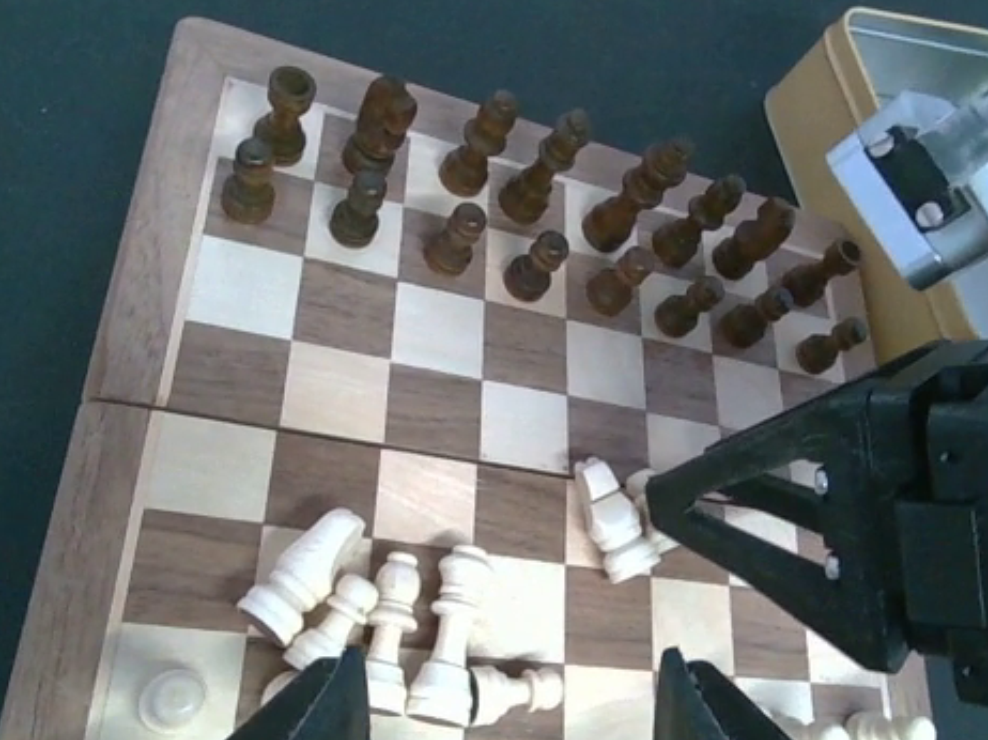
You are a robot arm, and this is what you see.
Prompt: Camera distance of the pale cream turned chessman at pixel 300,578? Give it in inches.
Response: 8.4 inches

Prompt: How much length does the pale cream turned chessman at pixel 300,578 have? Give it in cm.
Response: 3.7 centimetres

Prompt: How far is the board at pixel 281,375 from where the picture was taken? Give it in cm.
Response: 24.7 centimetres

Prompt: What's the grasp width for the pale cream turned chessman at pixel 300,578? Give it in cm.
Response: 1.5 centimetres

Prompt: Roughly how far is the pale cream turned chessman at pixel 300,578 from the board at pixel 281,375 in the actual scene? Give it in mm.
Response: 64 millimetres

